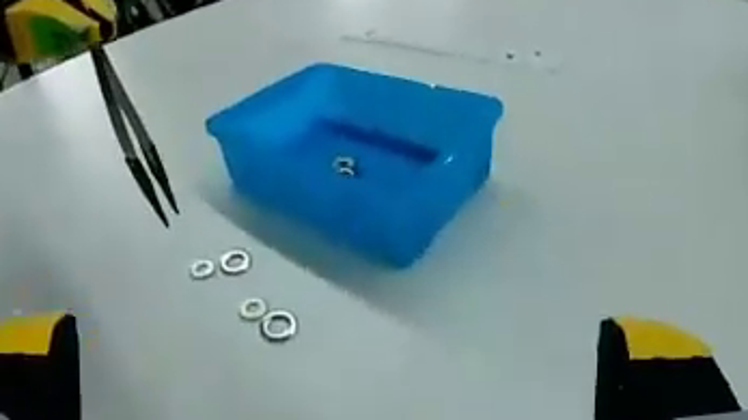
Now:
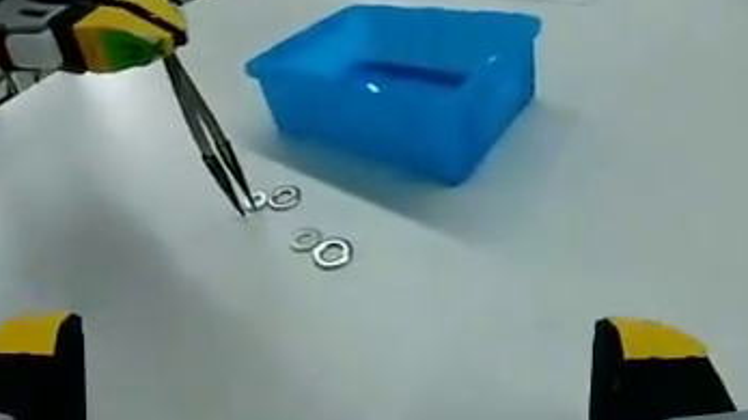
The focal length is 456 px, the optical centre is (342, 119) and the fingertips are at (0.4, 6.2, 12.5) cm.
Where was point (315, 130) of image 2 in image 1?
[271, 197]
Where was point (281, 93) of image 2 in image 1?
[239, 156]
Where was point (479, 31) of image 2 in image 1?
[441, 107]
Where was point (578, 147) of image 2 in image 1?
[528, 232]
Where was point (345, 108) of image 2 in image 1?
[302, 181]
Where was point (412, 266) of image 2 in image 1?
[358, 345]
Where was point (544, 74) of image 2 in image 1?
[501, 153]
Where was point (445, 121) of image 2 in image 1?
[398, 210]
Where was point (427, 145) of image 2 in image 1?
[379, 224]
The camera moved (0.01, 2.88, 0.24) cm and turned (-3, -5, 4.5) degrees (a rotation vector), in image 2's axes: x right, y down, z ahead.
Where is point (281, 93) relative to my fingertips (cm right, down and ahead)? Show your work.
In image 1: (239, 156)
Lens distortion: small
With the camera's turn undone = (239, 156) rotated by (3, 5, -4.5) degrees = (283, 138)
Parallax in y = 138 - 93 = 45 px
Pixels from centre = 138 - 119 = 19 px
Depth = (focal length * move down - pixels from centre * move ahead) / parallax = (456 * 2.88 - 19 * 0.24) / 45 = (1313.28 - 4.56) / 45 = 1308.72 / 45 = 29.1 cm
Right of the camera = (x - centre x) * depth / focal length = (281 - 342) * 29.1 / 456 = -3.9 cm
Down from the camera = (y - centre y) * depth / focal length = (93 - 119) * 29.1 / 456 = -1.7 cm
From the fingertips = (right, down, depth) - fingertips = (-3.9, -1.7, 29.1) - (0.4, 6.2, 12.5) = (-4.3, -7.9, 16.6) cm
Between the fingers? no
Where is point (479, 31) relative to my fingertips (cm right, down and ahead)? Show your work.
In image 1: (441, 107)
Lens distortion: too large to triangulate
Estimated depth: about 30.0 cm
Right of the camera: about 9.4 cm
Down from the camera: about -6.1 cm
From the fingertips = (right, down, depth) - fingertips = (9.4, -6.1, 30.0) - (0.4, 6.2, 12.5) = (9.0, -12.3, 17.5) cm
Between the fingers? no
